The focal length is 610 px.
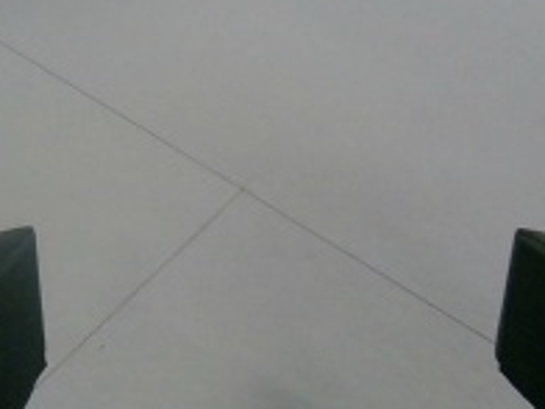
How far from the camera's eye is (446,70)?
23.1 cm

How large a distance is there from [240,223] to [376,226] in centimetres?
4.1

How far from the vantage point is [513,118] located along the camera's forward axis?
217 millimetres

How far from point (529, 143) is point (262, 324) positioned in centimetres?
11.2

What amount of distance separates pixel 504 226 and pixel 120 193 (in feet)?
0.386

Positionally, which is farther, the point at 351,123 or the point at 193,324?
the point at 351,123

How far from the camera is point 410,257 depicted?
0.179m

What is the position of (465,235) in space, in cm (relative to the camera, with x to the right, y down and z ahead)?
(5.7, 0.9, 18.5)

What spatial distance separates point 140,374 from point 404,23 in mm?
171

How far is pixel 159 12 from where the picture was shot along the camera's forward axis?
24.7cm

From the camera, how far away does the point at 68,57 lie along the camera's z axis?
0.748 feet

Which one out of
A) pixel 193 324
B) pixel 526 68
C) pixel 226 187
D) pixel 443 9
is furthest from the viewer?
pixel 443 9

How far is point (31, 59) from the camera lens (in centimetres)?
22.7

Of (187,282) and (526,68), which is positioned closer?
(187,282)

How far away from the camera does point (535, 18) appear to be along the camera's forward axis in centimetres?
25.2

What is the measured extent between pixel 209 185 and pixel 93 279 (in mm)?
48

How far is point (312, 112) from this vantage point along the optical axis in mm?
214

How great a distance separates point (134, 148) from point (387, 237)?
87 mm

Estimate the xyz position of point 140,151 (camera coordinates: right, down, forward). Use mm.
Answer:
(-44, -18, 200)

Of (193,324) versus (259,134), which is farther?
(259,134)

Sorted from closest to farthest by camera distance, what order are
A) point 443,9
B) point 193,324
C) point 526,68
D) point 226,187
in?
point 193,324 < point 226,187 < point 526,68 < point 443,9

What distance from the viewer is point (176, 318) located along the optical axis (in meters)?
0.163

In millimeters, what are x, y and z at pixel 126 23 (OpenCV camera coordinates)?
(-59, -72, 242)
